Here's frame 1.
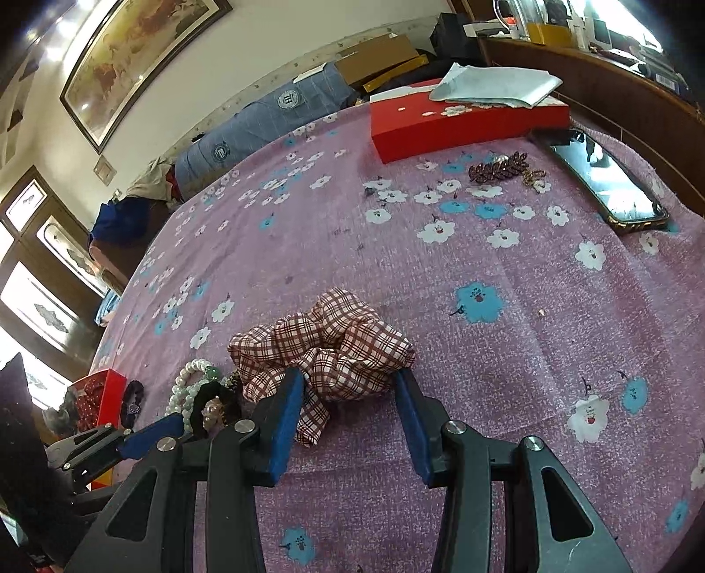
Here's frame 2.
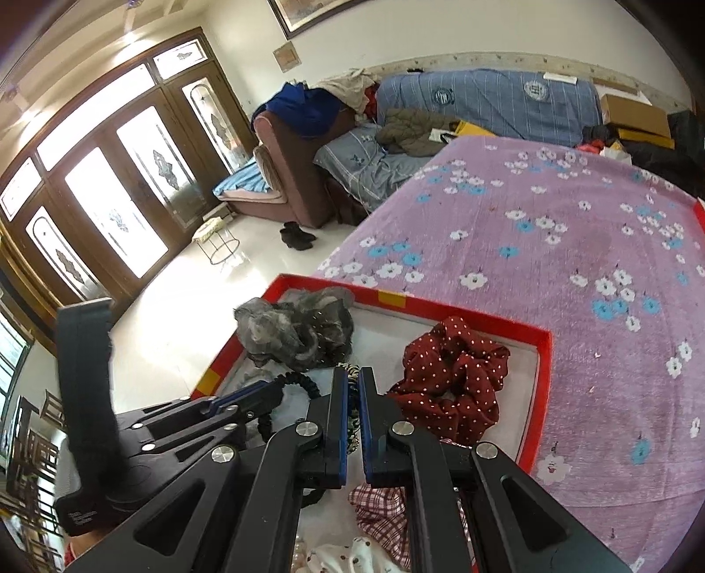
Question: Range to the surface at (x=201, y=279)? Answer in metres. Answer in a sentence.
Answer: Looking through the camera, the surface at (x=201, y=279) is about 2.186 m away.

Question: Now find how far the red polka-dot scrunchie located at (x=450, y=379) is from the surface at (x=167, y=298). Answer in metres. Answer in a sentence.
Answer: A string stretched from the surface at (x=167, y=298) to the red polka-dot scrunchie located at (x=450, y=379) would measure 2.766 m.

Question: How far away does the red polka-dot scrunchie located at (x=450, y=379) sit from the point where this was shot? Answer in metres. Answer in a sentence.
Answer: The estimated depth of the red polka-dot scrunchie located at (x=450, y=379) from the camera is 0.161 m.

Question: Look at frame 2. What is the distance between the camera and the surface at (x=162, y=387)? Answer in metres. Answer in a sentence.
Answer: From the lens, the surface at (x=162, y=387) is about 1.492 m away.

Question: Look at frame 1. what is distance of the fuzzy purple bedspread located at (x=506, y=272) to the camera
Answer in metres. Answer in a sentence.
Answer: The fuzzy purple bedspread located at (x=506, y=272) appears at a camera distance of 0.137 m.

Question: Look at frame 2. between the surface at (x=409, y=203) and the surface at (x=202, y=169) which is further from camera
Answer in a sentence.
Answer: From the camera's viewpoint, the farther of the surface at (x=409, y=203) and the surface at (x=202, y=169) is the surface at (x=202, y=169).

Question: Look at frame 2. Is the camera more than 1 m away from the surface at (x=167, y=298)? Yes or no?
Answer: Yes

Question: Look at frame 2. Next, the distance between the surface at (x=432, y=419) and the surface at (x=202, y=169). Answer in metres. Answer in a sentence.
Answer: Taking depth into account, the surface at (x=432, y=419) and the surface at (x=202, y=169) are 3.589 m apart.

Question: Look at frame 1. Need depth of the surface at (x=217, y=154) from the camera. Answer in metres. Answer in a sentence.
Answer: The camera sees the surface at (x=217, y=154) at a depth of 1.415 m.

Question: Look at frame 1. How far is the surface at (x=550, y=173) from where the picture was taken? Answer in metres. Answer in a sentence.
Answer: The distance between the lens and the surface at (x=550, y=173) is 0.161 m.

